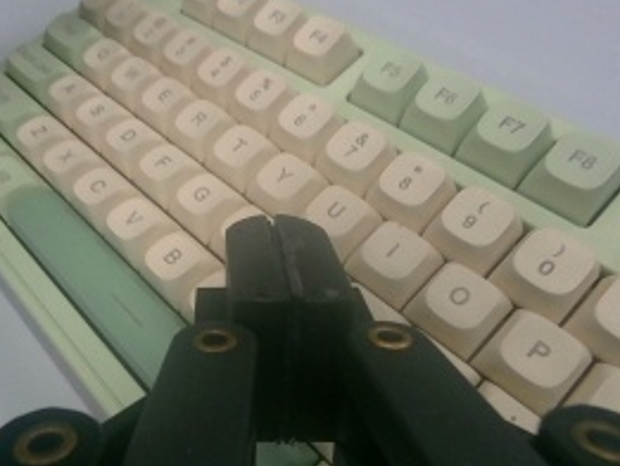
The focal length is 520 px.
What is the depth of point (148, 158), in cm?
15.8
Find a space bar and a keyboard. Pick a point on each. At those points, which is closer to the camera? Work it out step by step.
Space bar: pixel (136, 322), depth ≈ 13.1 cm
Keyboard: pixel (198, 108), depth ≈ 16.4 cm
Depths: 13.1 < 16.4
Closer: space bar
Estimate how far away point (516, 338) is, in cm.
10.9
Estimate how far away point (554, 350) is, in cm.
10.7
